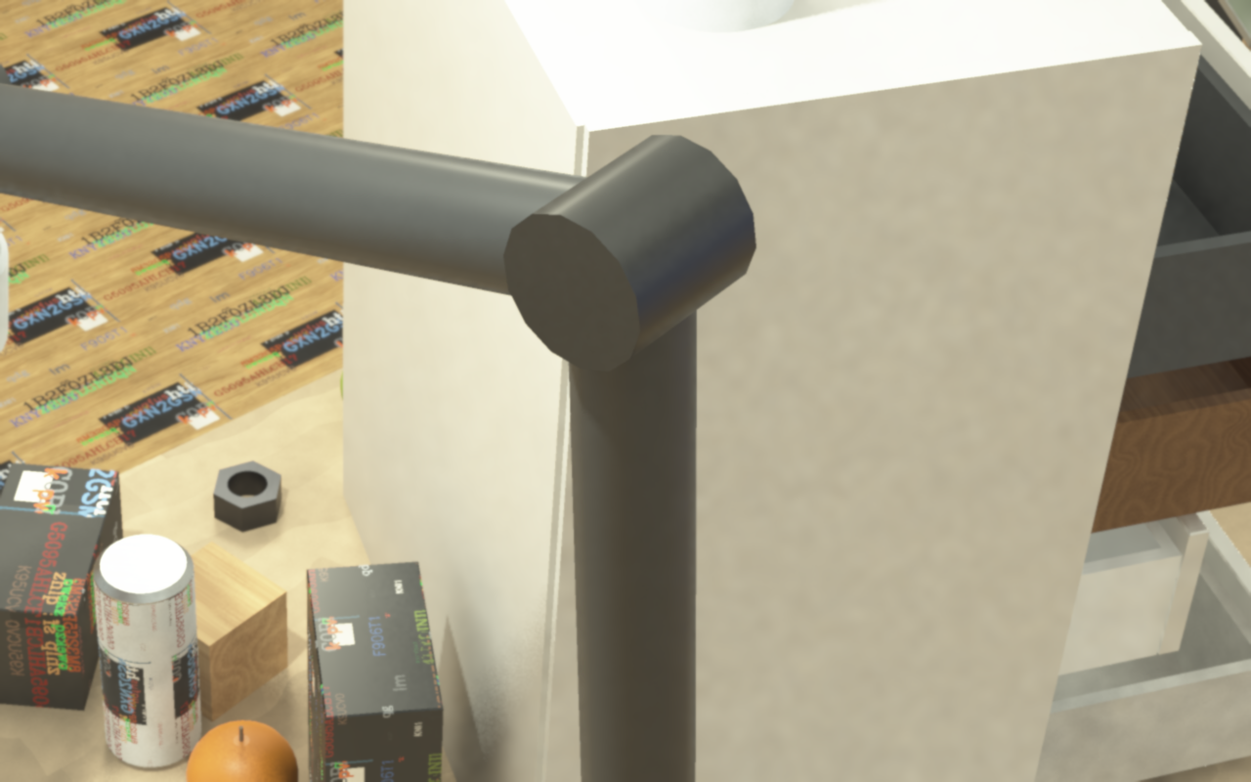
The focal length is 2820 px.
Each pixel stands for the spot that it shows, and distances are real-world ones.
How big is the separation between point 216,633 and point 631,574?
23.78 inches

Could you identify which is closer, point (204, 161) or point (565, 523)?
point (204, 161)

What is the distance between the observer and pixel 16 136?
114.3 cm

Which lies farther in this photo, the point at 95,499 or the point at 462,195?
the point at 95,499

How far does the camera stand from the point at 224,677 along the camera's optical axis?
1588 mm

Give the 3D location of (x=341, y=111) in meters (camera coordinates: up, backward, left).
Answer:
(0.370, -3.745, 0.377)

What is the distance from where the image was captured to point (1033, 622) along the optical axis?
1.45 m

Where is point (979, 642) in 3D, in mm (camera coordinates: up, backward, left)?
(-128, -1441, -181)

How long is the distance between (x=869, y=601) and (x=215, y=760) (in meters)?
0.37

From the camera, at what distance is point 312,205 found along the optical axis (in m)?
1.03

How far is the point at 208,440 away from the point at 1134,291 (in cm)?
69.1

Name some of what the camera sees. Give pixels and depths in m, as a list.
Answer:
- can [148, 650]: 1.506 m

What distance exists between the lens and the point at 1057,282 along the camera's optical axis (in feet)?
4.25

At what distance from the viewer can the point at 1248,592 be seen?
1.59 meters

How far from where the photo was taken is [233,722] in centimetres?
153.0

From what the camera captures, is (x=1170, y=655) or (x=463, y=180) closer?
(x=463, y=180)

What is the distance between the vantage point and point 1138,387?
5.037 ft

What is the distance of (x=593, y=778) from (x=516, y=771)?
1.176 ft
